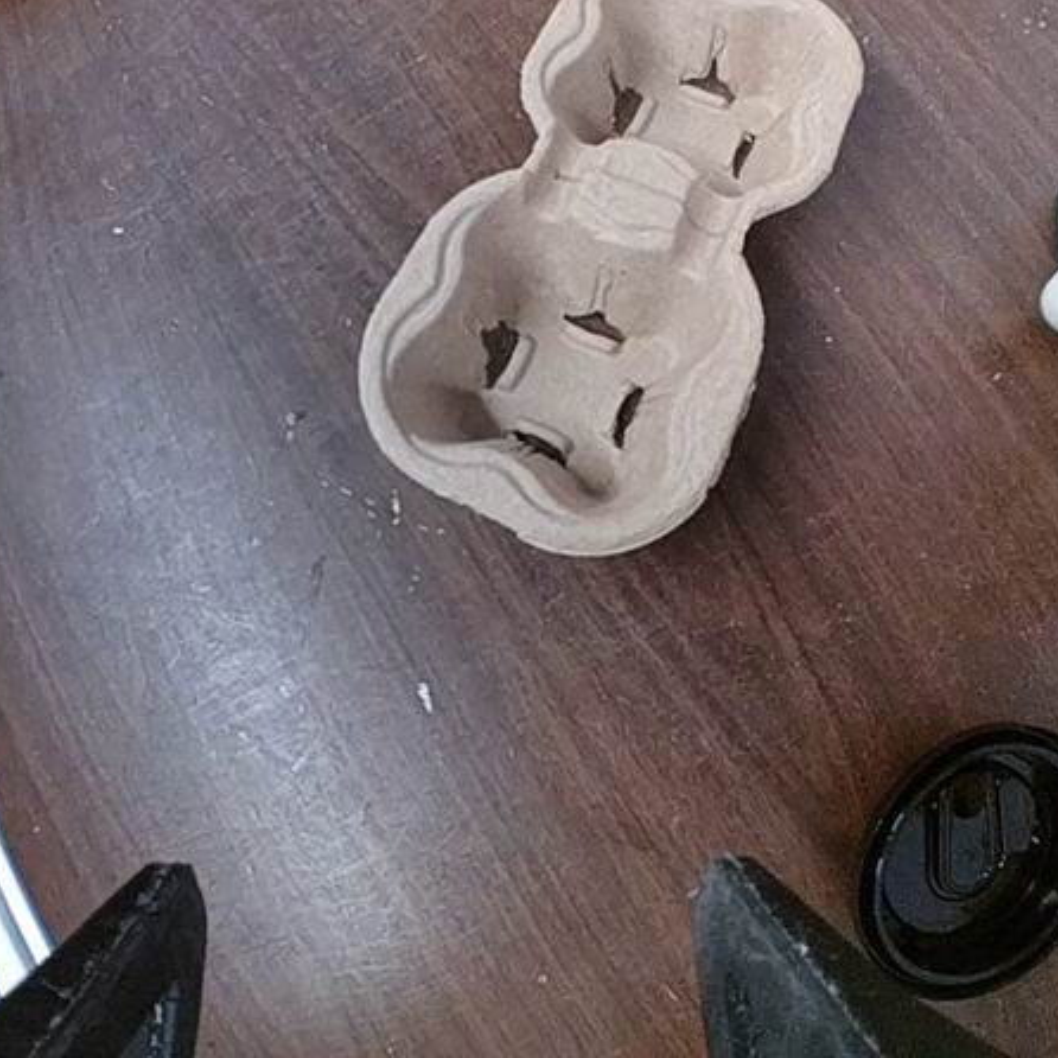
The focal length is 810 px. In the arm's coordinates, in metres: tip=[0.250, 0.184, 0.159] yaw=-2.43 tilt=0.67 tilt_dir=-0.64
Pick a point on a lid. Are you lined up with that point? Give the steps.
Lid: pixel (985, 845)
Spot straight below the gripper: (531, 773)
Gap right in the image ≈ 0.147 m
Gap up in the image ≈ -0.036 m
Image right, in the arm's axes = (cos(yaw), sin(yaw)) = (cos(-2.43), sin(-2.43)) = (-0.757, -0.653)
Image up, in the arm's axes = (-sin(yaw), cos(yaw)) = (0.653, -0.757)
Move = gap right × image right + gap up × image up = 0.147 × (-0.757, -0.653) + (-0.036) × (0.653, -0.757) = (-0.135, -0.069) m
Goal = tip + move = (0.250, 0.184) + (-0.135, -0.069) = (0.115, 0.115) m
Distance to move = √((-0.135)² + (-0.069)²) = 0.152 m
Lined up (within 0.02 m)? 0.152 ≥ 0.02, so no
